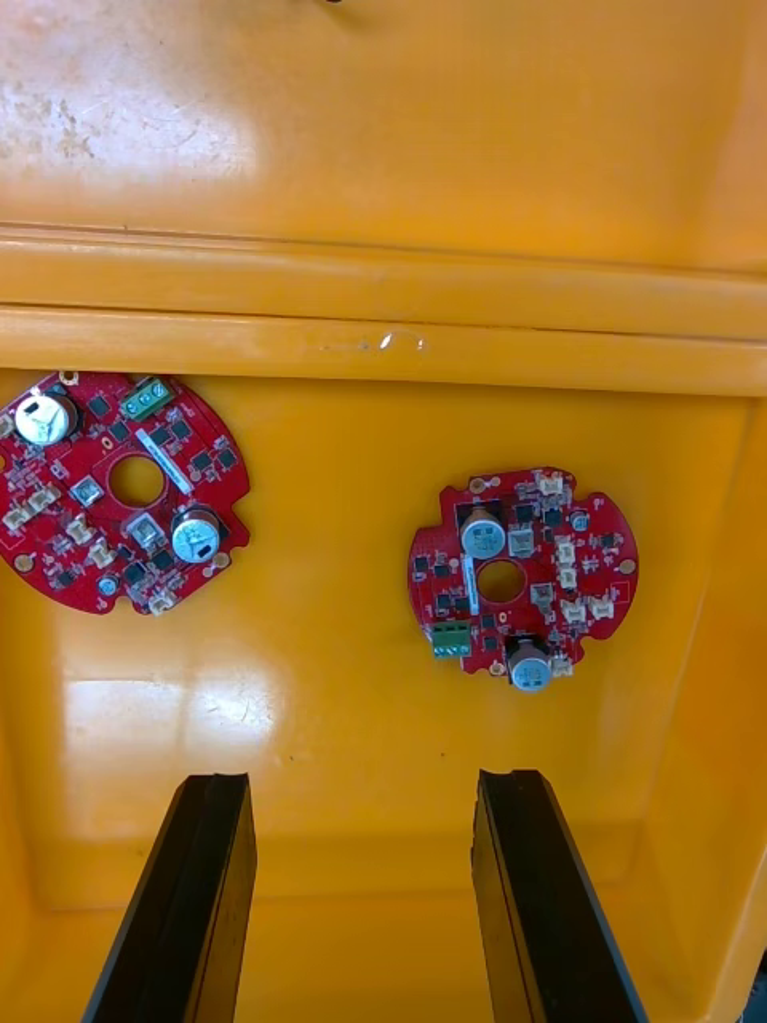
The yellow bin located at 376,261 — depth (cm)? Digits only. 15.6
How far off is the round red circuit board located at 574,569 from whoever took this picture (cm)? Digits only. 24.6
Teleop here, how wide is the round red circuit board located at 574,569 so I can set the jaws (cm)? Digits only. 9.0
